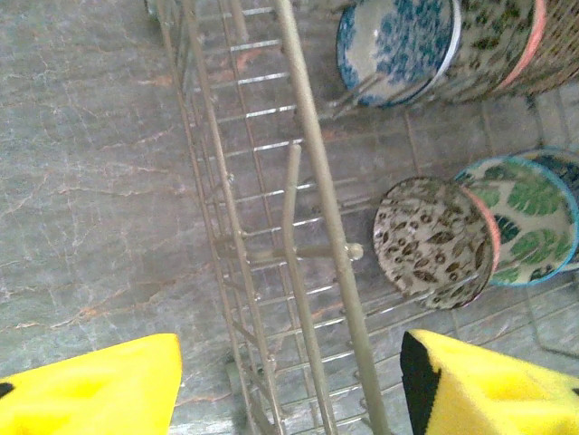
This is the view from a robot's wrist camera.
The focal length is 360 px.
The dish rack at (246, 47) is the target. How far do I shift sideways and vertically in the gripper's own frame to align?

Left: 4.4 centimetres, up: 7.1 centimetres.

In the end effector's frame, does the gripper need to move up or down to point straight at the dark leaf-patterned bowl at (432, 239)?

Down.

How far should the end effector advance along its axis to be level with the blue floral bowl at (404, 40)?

30.1 centimetres.

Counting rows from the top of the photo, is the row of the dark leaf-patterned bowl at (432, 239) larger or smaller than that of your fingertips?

Smaller.

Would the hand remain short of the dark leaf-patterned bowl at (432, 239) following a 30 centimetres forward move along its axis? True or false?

False.

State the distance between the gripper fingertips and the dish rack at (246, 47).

33.1 centimetres.

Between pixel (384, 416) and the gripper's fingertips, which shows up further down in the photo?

Pixel (384, 416).

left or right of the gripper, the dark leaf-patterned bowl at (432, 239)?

Right.

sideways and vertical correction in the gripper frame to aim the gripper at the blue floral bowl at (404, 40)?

Right: 10.6 centimetres, up: 7.8 centimetres.

